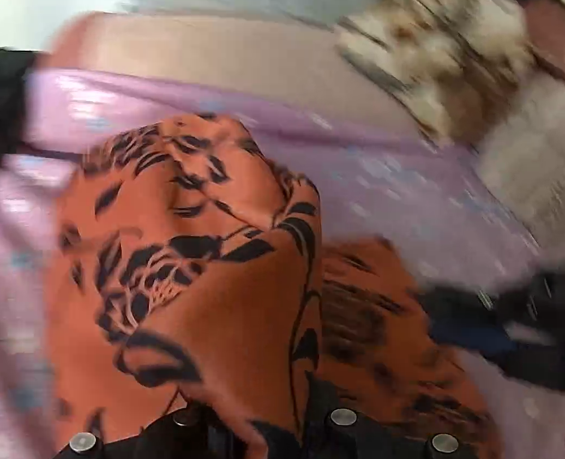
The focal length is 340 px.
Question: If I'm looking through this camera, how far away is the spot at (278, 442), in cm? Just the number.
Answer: 6.7

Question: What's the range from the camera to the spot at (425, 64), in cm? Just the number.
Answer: 55.1

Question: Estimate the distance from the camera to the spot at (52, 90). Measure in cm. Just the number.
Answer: 37.4

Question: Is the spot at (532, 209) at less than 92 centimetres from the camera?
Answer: Yes

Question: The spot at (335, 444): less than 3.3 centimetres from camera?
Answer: No

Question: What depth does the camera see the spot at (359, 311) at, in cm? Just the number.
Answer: 25.0

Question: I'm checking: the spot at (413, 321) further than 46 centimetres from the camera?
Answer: No

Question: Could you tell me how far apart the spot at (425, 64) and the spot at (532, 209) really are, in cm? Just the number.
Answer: 34.1

